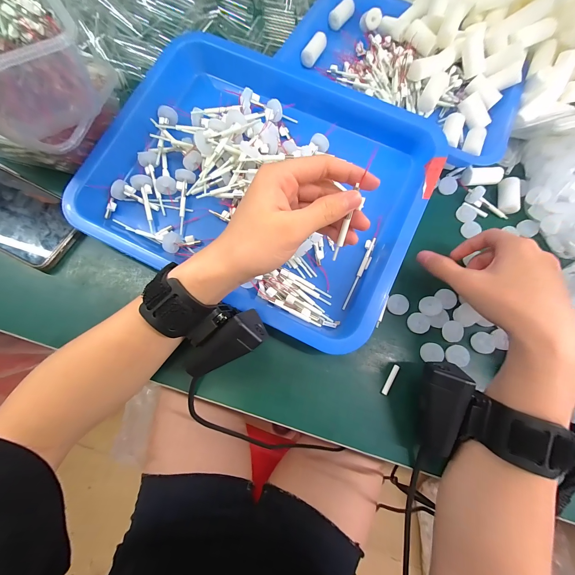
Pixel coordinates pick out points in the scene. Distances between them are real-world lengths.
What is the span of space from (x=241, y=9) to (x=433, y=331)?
52.1 cm

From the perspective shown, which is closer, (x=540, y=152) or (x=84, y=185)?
(x=84, y=185)

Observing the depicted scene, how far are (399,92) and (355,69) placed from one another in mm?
67

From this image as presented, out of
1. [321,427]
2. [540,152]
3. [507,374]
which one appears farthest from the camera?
[540,152]

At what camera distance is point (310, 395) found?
0.24 m

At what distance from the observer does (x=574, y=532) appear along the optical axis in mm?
864

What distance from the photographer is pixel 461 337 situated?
260mm

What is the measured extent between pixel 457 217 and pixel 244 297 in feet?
0.89

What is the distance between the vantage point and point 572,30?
0.29 meters

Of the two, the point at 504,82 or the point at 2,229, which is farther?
the point at 504,82

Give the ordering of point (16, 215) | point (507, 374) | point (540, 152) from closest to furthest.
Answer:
point (507, 374)
point (16, 215)
point (540, 152)

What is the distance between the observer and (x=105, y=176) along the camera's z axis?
10.83 inches

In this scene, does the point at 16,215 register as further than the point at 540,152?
No

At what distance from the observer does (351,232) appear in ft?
0.66

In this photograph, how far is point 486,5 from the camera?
0.31 m

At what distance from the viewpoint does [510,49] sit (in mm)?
300

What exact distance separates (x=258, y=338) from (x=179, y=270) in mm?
76

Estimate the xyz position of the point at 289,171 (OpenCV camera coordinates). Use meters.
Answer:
(0.002, -0.078, 0.173)

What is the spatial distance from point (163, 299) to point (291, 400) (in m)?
0.15

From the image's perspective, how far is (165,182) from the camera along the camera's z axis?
27.4cm

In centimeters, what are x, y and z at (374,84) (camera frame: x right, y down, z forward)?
(10.5, -24.5, 30.9)

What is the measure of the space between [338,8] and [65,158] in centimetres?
40.0

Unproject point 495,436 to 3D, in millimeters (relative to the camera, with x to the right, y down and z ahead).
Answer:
(154, 110, 189)
